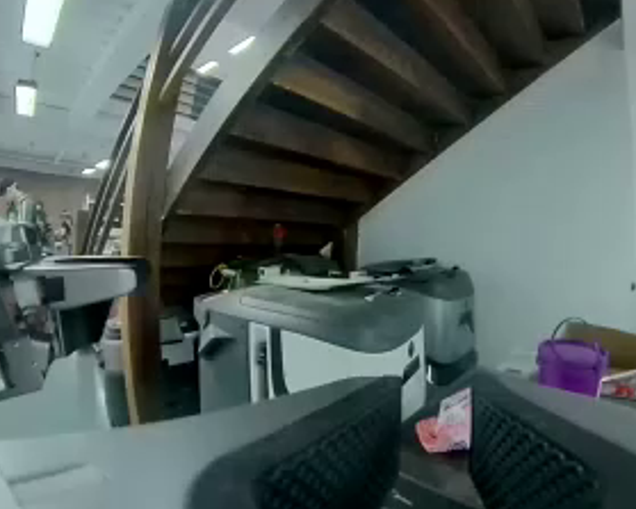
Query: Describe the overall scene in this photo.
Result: The photo shows an indoor space beneath a wooden staircase, with a white wall on the right and a brightly lit room with ceiling lights on the left. Large grey and white equipment stands under the stairs with assorted items on top. Dark textured gripper fingers fill the foreground, with a small pink and white item between them.
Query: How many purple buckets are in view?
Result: There is one purple bucket.
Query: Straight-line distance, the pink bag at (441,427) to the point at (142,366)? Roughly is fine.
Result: Roughly 149 centimeters
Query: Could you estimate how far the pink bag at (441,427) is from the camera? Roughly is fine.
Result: Roughly 60 centimeters
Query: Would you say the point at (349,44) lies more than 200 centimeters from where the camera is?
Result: No
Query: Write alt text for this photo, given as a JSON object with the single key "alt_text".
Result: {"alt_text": "View past a robot gripper toward grey and white equipment stored under a wooden staircase beside a white wall."}
